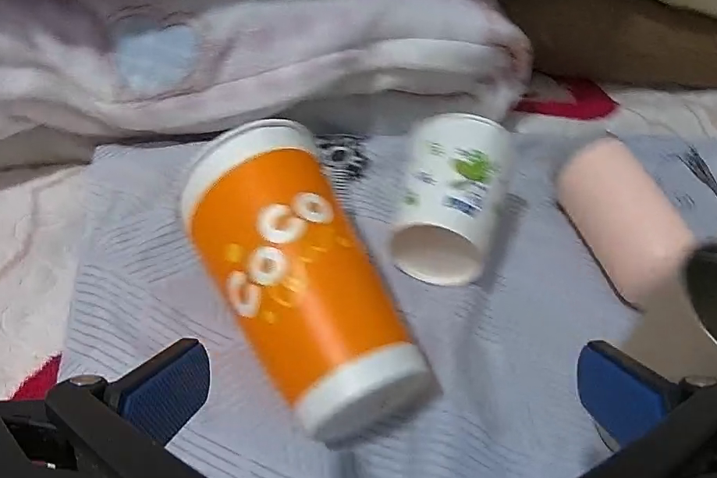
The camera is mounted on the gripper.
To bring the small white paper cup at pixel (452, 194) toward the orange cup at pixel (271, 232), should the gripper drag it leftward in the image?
Yes.
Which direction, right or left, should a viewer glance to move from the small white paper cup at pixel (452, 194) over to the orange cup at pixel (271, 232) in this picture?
Left.
